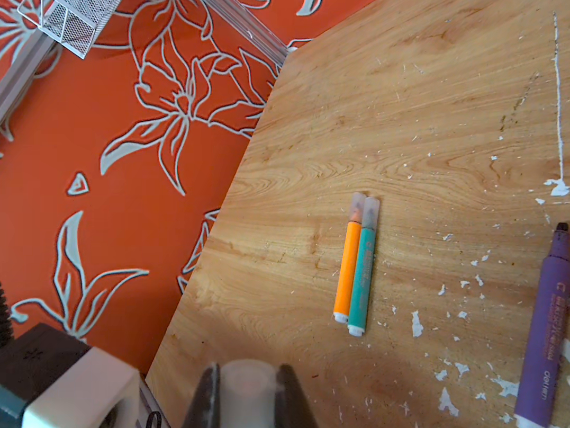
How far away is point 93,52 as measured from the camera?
621 millimetres

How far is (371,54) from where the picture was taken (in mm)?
545

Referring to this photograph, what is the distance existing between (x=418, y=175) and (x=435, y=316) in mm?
136

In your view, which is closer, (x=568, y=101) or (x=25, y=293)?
(x=568, y=101)

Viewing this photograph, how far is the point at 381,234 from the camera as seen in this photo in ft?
1.253

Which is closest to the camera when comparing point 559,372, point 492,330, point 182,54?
point 559,372

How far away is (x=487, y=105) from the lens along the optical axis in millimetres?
350

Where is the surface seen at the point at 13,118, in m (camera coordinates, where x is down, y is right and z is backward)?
(-0.153, -0.465, -0.551)

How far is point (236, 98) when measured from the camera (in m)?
0.802

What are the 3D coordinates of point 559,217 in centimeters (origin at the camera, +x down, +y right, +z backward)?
(0.0, 18.8, -27.0)

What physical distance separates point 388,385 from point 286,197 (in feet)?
0.982

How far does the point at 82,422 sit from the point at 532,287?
0.908ft

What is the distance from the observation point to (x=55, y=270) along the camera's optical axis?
597 millimetres

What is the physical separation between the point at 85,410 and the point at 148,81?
691 mm

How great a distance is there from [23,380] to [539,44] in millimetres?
433

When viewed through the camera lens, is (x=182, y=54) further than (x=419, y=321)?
Yes

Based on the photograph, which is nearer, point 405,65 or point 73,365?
point 73,365

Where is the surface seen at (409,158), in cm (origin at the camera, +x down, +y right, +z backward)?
(-5.8, 13.2, -39.6)

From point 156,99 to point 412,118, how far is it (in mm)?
509

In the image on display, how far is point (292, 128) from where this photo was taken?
0.642 metres

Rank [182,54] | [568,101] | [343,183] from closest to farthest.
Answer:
[568,101] → [343,183] → [182,54]

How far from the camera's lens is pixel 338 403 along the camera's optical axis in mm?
337

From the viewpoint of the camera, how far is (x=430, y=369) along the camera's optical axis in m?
0.292
